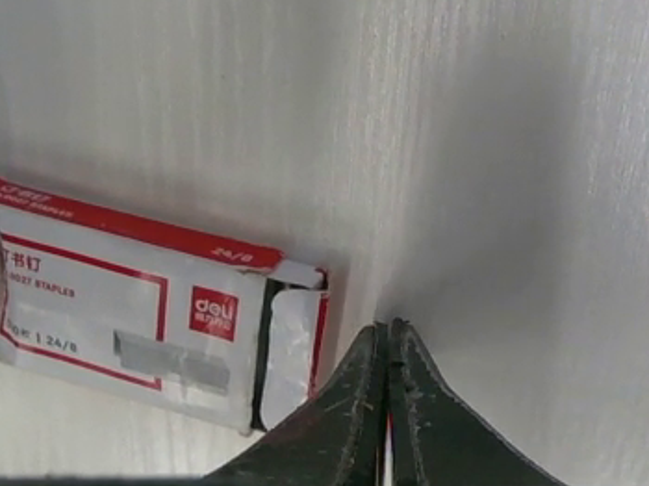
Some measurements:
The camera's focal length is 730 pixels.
the surface at (509, 425) observed depth: 0.148 m
depth to the surface at (455, 26): 0.122 m
the surface at (232, 247) / the surface at (292, 318) distance: 0.019 m
the surface at (616, 468) depth estimate: 0.144 m
estimated depth of the surface at (292, 318): 0.145 m
the surface at (308, 349) depth estimate: 0.146 m
camera depth of the surface at (564, 212): 0.128 m
